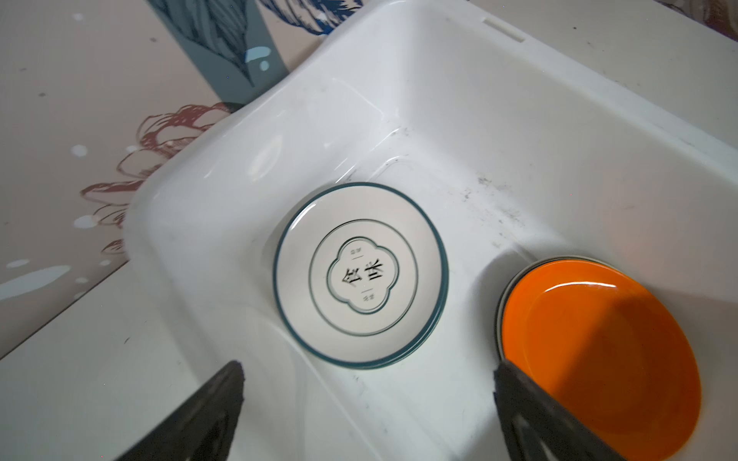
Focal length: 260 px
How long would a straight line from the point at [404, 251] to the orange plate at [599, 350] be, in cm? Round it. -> Just about 21 cm.
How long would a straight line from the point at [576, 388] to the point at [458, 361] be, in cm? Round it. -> Just about 11 cm.
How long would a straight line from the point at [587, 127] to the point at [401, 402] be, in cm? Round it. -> Just about 27 cm.
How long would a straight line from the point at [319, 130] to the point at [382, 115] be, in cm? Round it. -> Just about 10 cm.
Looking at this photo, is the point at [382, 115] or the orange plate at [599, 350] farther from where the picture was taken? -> The point at [382, 115] sits farther back.
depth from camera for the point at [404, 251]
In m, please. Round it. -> It's about 0.29 m away.
